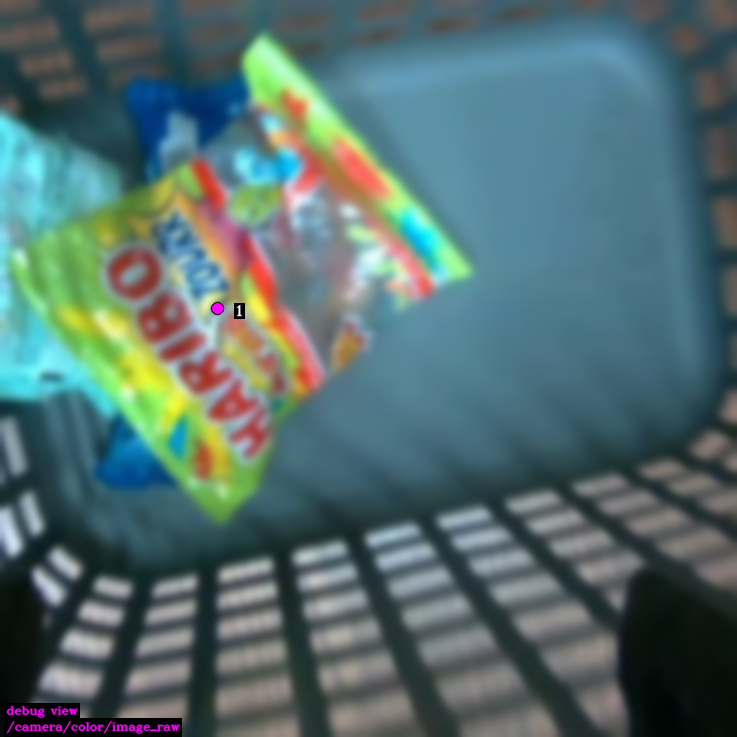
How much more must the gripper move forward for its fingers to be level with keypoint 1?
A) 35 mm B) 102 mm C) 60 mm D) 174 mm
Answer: D
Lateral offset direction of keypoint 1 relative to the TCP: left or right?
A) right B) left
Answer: B
